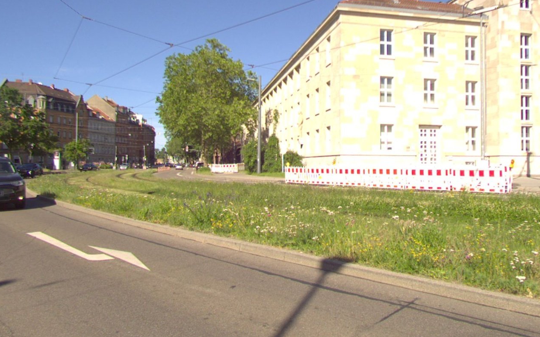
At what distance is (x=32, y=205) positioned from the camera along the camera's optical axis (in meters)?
16.0

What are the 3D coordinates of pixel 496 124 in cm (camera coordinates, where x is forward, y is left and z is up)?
(3148, -1729, 323)

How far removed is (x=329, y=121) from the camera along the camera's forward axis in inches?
1313

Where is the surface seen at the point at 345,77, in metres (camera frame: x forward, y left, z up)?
(30.71, -5.55, 6.49)

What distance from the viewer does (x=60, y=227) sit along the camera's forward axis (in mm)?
10240

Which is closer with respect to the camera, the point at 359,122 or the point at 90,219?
the point at 90,219

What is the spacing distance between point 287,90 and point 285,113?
3772 mm

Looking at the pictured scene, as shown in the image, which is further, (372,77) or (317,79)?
(317,79)

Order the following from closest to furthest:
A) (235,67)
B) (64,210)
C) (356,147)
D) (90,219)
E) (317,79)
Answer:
(90,219), (64,210), (356,147), (317,79), (235,67)

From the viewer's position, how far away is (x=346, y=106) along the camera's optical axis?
30716mm

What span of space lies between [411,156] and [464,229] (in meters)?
24.7

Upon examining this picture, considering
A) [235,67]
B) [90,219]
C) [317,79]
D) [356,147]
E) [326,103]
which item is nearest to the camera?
[90,219]

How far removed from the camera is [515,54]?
103 ft

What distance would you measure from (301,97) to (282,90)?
1012 cm

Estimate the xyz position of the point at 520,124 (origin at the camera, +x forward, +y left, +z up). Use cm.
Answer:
(3152, -1916, 329)

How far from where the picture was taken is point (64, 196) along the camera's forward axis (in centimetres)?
1585

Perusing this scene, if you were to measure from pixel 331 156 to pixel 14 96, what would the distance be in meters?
49.1

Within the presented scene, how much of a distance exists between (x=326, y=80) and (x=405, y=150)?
827 cm

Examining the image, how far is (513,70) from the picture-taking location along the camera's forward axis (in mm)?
31389

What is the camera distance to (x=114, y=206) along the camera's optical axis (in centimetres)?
1201

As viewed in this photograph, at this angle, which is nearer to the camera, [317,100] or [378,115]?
[378,115]

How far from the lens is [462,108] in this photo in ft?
106

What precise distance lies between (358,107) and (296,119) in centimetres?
1530
